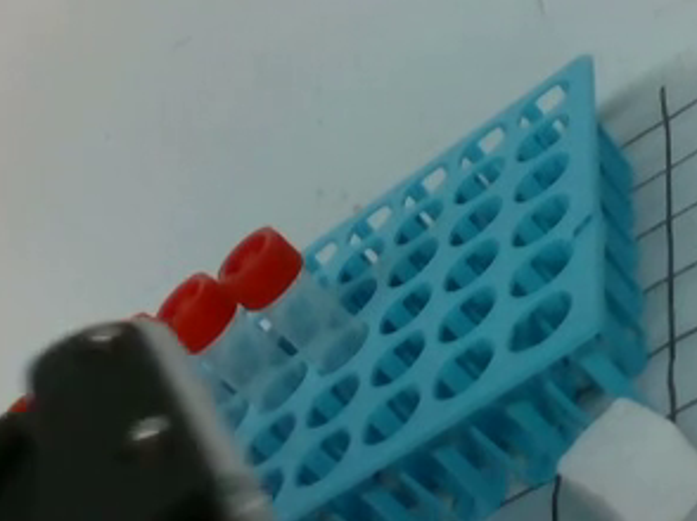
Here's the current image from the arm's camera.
Is the 20 mm finger gap wide enough to fit the white block at (634, 470)?
Options: Yes | No
No

Move the white block at (634, 470), not the camera: which way, horizontally, gets it centred in the image?
Options: left | right
left

